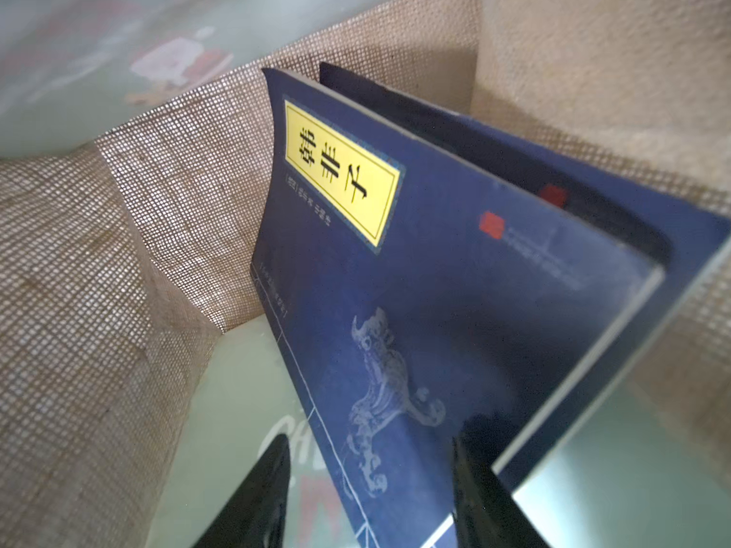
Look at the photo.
The range from the camera to pixel (288, 191) is 17.0 centimeters.
The estimated depth of pixel (357, 43) from the camera is 16.3 centimeters.
Pixel (448, 421) appears at a camera distance of 10.2 centimeters.
